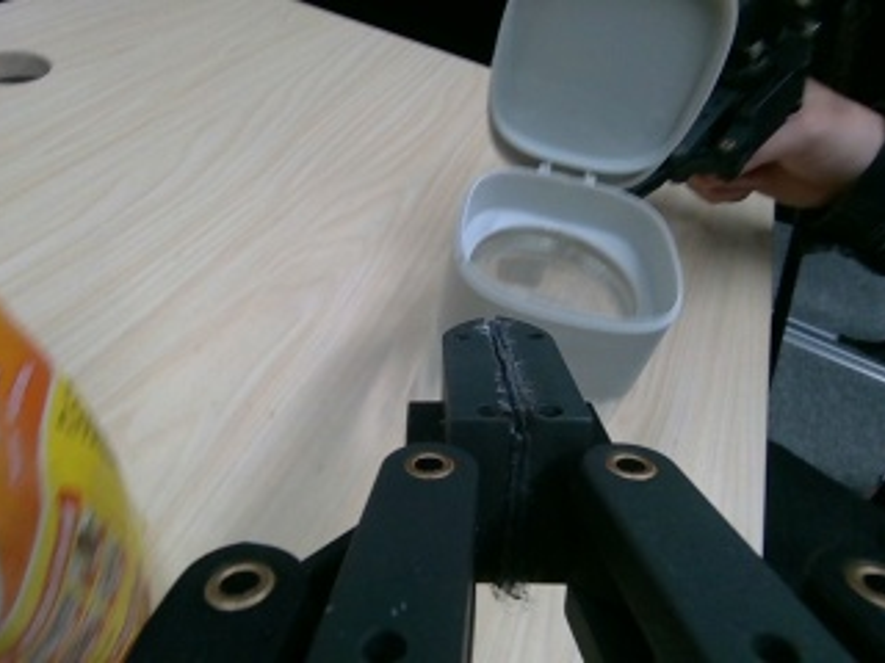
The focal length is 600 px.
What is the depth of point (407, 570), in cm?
5.6
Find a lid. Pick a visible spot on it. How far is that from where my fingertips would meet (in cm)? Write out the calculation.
Where the fingertips would meet: pixel (491, 371), depth: about 11.4 cm
Lid: pixel (604, 62), depth: about 20.7 cm
Ahead = object depth - fingertip depth = 20.7 - 11.4 = 9.3 cm
Right of the fingertips: about 4.7 cm
Down from the fingertips: about -10.1 cm
Distance = sqrt(ahead^2 + right^2 + down^2) = sqrt(9.3^2 + 4.7^2 + (-10.1)^2) = 14.5 cm
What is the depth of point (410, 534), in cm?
6.1
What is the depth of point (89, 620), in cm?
13.5
